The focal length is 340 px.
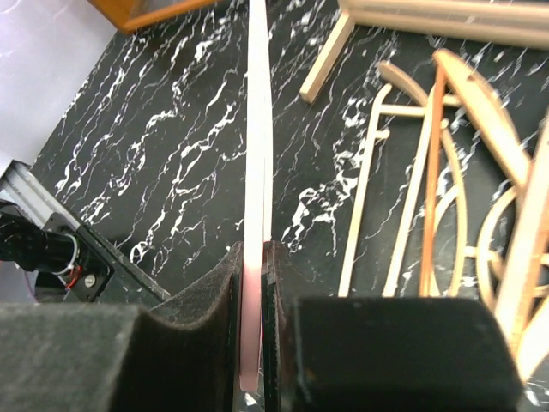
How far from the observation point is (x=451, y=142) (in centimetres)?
36.2

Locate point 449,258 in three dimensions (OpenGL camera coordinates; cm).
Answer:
(17.5, -5.0, -33.8)

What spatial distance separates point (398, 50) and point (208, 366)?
0.468m

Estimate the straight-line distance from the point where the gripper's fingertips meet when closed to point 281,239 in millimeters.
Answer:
268

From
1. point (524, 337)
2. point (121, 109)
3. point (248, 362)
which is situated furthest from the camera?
point (121, 109)

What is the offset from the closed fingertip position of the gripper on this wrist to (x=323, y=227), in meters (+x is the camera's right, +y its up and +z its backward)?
(0.066, -0.004, -0.251)

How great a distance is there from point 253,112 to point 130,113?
54.6 centimetres

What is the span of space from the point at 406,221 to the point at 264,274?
0.851 feet

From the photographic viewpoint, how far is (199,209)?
18.90 inches

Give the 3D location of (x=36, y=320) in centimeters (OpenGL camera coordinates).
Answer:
(-2.3, -1.1, -3.2)

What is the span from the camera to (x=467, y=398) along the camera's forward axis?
29 millimetres

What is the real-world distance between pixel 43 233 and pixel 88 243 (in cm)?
7.5

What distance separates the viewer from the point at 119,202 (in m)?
0.548

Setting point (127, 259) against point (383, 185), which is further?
point (127, 259)

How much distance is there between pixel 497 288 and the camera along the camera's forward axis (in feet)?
1.028

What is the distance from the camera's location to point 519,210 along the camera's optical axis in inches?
11.62

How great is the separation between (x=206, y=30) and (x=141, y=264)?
1.353 ft

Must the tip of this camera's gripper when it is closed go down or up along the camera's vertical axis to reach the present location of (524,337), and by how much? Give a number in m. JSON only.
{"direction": "down", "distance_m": 0.087}

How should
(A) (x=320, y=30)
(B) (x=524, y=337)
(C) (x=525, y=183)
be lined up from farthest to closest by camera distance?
(A) (x=320, y=30), (C) (x=525, y=183), (B) (x=524, y=337)

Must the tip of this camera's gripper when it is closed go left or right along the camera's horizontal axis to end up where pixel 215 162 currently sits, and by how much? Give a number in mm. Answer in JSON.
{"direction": "left", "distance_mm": 78}

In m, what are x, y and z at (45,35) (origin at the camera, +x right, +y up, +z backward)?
(-0.441, 0.333, -0.642)

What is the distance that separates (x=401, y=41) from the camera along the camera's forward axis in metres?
0.431

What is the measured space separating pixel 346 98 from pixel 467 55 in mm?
146

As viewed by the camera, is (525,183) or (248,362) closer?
(248,362)

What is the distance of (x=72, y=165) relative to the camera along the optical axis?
62.6 cm

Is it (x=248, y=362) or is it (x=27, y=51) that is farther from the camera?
(x=27, y=51)

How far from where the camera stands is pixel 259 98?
13.8 centimetres
